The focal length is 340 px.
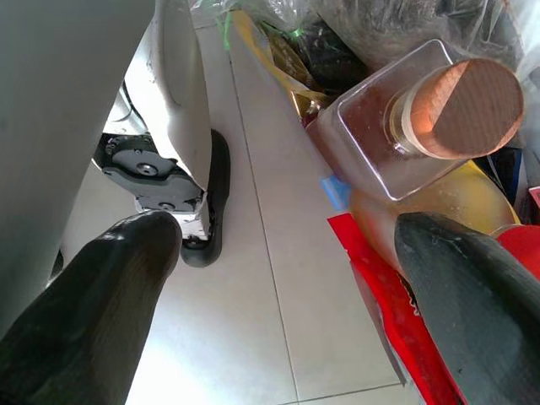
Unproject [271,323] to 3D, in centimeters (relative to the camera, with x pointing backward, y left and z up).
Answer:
(-57.1, -0.2, -20.9)

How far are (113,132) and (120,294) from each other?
0.173 m

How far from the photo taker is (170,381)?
0.579m

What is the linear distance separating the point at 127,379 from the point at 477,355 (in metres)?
0.074

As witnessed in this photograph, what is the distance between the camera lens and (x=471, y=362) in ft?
0.231

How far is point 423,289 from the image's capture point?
0.283 ft

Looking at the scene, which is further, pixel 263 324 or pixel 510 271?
pixel 263 324

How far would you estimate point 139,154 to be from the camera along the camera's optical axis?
9.15 inches

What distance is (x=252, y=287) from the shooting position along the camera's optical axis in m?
0.570

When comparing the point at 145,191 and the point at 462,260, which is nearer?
the point at 462,260

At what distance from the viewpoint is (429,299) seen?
0.274 feet

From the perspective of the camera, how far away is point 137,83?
176 millimetres

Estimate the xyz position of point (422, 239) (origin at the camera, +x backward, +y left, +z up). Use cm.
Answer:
(-8.5, -3.8, -1.0)

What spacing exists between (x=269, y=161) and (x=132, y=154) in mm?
352

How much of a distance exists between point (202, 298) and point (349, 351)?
260 mm

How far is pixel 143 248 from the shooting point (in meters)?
0.077

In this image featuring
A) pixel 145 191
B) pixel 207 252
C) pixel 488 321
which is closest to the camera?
pixel 488 321
